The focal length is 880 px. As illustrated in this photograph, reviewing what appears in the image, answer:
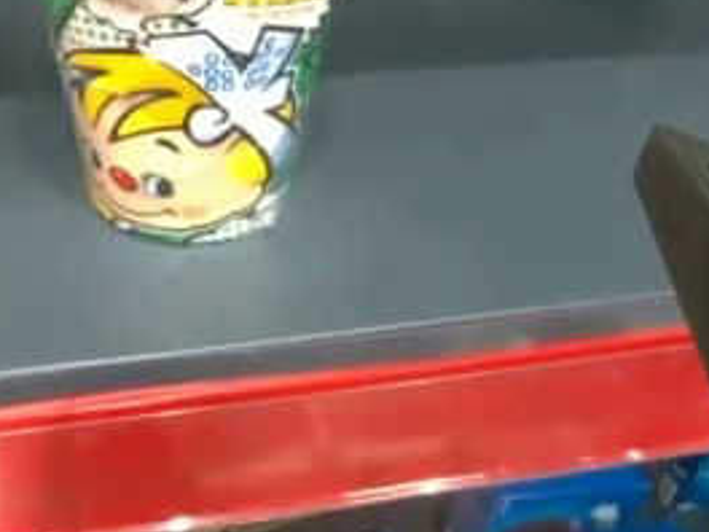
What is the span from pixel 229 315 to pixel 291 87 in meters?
0.065

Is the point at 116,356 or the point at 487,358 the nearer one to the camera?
the point at 116,356

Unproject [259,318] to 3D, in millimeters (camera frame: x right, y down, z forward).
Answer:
(-27, 14, 243)

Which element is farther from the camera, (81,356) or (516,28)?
(516,28)

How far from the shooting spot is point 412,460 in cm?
25.9

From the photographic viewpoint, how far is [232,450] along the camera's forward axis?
0.780 ft

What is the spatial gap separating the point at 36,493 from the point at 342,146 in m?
0.153

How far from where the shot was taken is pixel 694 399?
11.09 inches

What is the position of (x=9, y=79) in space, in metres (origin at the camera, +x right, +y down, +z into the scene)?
(-0.131, -0.070, 0.313)

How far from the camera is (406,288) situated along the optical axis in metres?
0.259

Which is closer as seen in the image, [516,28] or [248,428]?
[248,428]

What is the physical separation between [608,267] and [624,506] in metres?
0.350

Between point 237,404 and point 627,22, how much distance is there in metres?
0.269

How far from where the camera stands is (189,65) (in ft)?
0.691

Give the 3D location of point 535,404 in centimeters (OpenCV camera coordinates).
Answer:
(5.0, 3.9, 26.4)

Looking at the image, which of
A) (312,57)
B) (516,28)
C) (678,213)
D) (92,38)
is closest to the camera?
(678,213)

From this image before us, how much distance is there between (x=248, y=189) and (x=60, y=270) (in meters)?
0.059

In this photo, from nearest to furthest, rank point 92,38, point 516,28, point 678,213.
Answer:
point 678,213
point 92,38
point 516,28

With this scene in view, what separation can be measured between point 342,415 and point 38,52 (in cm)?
19.5

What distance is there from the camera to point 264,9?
204 millimetres

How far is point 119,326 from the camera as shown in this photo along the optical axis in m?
0.233

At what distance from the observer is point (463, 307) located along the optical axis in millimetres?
256

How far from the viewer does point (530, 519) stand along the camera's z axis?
57.8 centimetres
